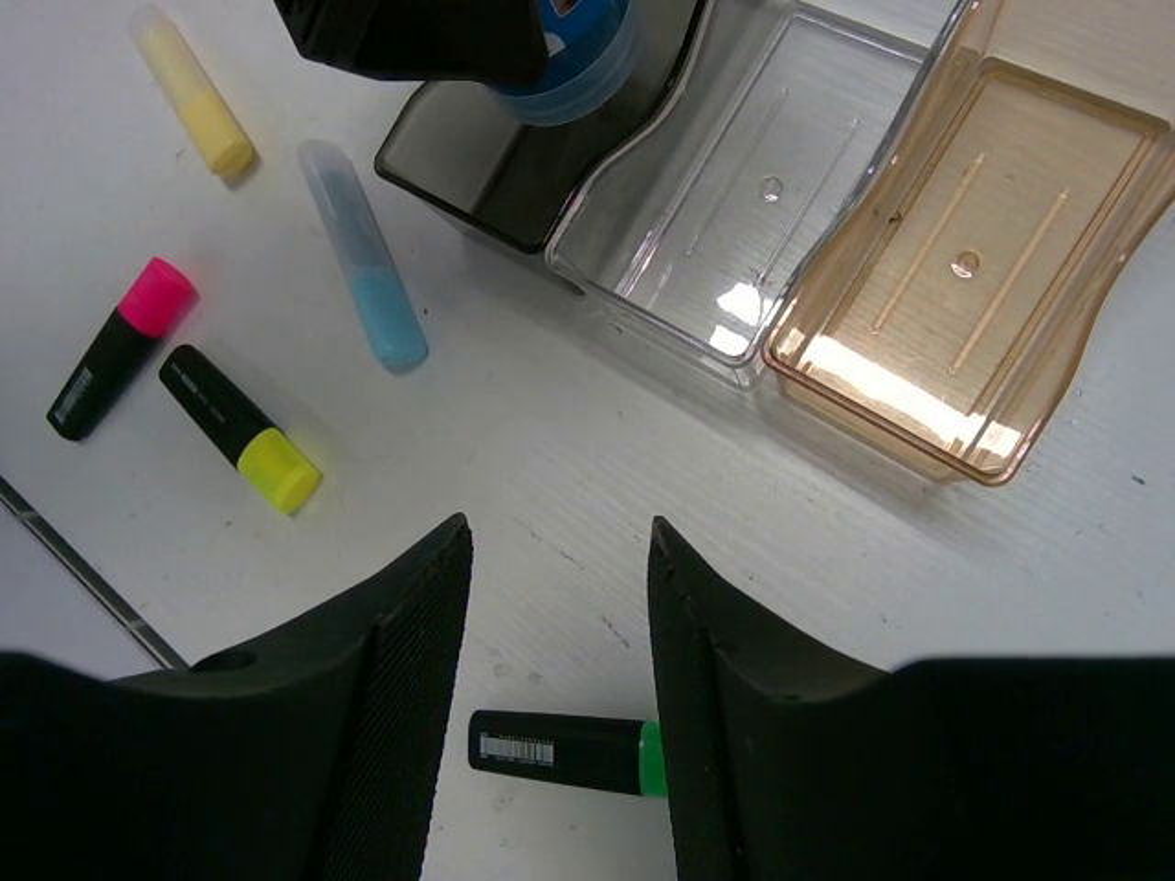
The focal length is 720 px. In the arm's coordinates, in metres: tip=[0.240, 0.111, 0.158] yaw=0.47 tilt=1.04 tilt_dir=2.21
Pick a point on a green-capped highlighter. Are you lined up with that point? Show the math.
Green-capped highlighter: at (560, 753)
Going straight down, the gripper lands at: (671, 539)
Error right in the image ≈ -0.041 m
Error up in the image ≈ -0.083 m
Image right, in the arm's axes = (cos(yaw), sin(yaw)) = (cos(0.47), sin(0.47)) = (0.892, 0.453)
Image up, in the arm's axes = (-sin(yaw), cos(yaw)) = (-0.453, 0.892)
Move = error right · image right + error up · image up = -0.041 · (0.892, 0.453) + (-0.083) · (-0.453, 0.892) = (0.001, -0.093) m
Target = tip + move = (0.240, 0.111) + (0.001, -0.093) = (0.241, 0.018) m
Distance to move = √(0.001² + (-0.093)²) = 0.093 m
Lined up (within 0.02 m)? 0.093 ≥ 0.02, so no
